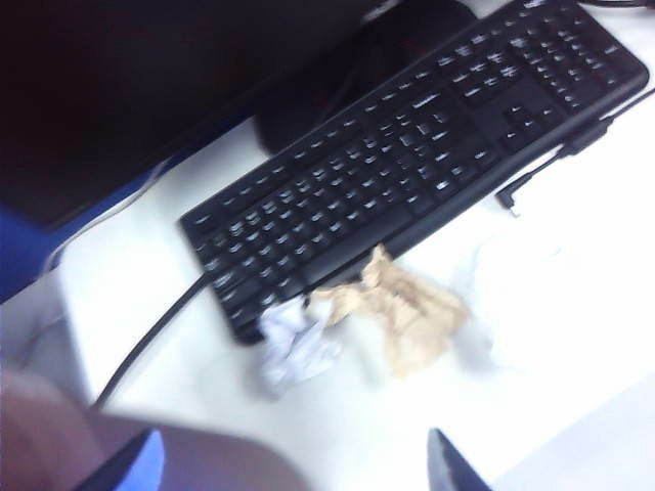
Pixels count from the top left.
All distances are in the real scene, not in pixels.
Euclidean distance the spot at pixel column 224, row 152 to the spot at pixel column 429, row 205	238 millimeters.
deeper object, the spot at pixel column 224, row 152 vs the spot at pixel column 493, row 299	The spot at pixel column 224, row 152.
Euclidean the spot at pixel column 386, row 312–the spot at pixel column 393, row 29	278 millimeters.
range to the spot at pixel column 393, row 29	458 millimeters.
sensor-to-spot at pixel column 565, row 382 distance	345 millimeters.
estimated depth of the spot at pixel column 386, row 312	389 millimeters.
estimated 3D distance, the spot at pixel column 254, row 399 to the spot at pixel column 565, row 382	248 millimeters.
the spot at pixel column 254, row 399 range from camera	400 millimeters.
